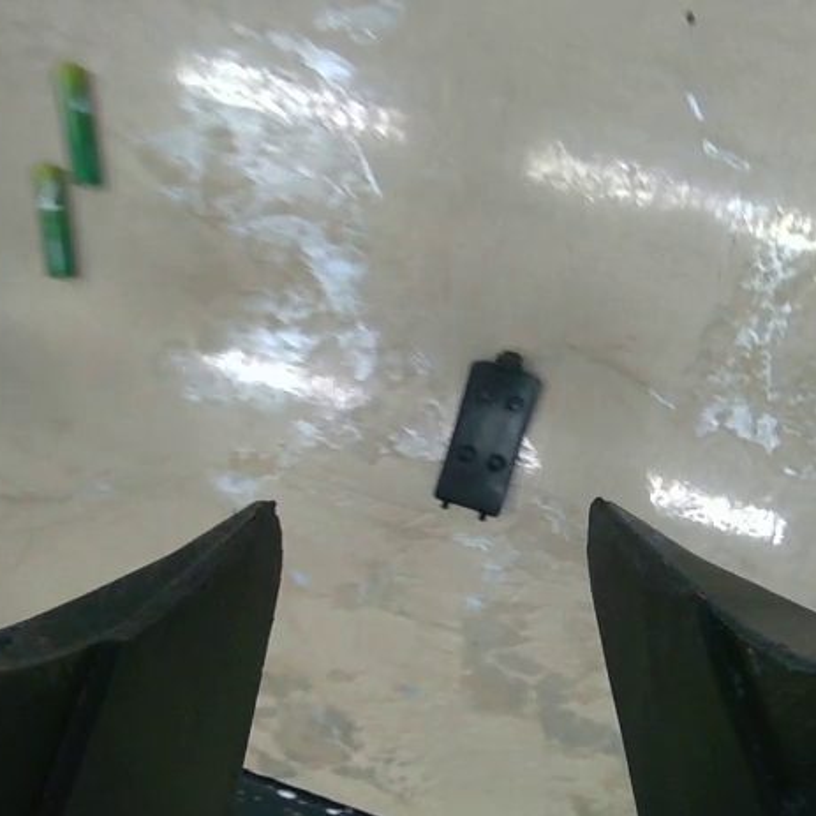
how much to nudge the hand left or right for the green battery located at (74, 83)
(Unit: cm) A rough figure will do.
left 14 cm
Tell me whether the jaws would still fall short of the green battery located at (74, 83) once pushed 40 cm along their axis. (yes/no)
no
